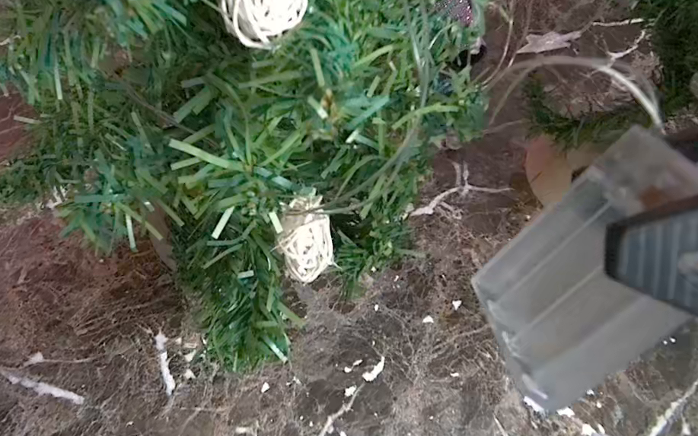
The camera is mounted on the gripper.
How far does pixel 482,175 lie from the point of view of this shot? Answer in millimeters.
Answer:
481 millimeters or so.
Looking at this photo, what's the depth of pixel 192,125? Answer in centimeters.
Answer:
Around 16.5 centimeters.
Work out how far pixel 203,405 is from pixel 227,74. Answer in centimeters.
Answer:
The distance is about 25.1 centimeters.
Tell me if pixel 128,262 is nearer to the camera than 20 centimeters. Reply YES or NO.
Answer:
NO
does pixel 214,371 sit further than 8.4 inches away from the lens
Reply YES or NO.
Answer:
YES
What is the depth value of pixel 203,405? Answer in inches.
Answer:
Depth: 13.3 inches.
